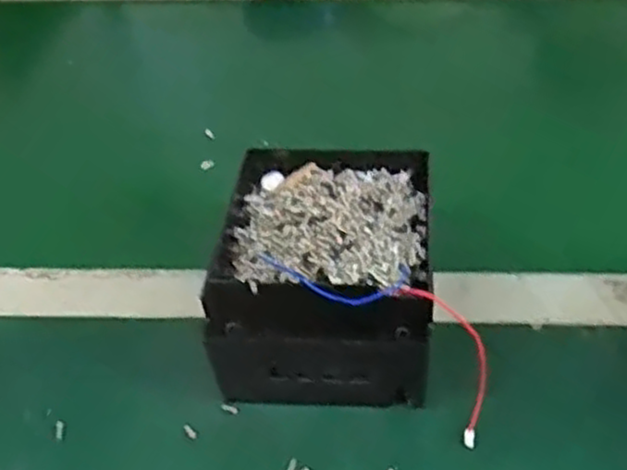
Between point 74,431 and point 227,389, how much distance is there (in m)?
0.085

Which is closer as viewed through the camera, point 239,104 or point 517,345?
point 517,345

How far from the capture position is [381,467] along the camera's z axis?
39.0 centimetres

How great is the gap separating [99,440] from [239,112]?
0.614 metres

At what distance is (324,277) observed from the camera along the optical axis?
39.8 centimetres

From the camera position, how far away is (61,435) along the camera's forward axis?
417mm

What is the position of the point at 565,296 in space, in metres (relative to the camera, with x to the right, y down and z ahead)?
(0.158, 0.039, 0.459)

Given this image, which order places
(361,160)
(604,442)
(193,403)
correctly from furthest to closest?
(361,160)
(193,403)
(604,442)

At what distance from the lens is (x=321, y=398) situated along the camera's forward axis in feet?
1.352

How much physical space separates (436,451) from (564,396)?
0.078 m

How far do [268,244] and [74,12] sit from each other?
579 millimetres

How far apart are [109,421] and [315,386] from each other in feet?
0.373

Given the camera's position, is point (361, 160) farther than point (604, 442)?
Yes

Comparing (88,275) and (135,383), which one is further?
(88,275)

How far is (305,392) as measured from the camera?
412 millimetres

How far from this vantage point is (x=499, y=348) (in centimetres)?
43.0

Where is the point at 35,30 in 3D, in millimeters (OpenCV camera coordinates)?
(-328, -243, 884)

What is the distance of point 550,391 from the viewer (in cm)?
40.9

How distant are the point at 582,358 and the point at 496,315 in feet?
0.178

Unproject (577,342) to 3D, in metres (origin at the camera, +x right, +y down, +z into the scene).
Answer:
(0.156, 0.064, 0.435)

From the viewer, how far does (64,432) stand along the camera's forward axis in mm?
418

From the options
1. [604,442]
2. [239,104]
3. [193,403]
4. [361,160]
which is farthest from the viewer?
[239,104]

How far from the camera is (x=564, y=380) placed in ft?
1.355
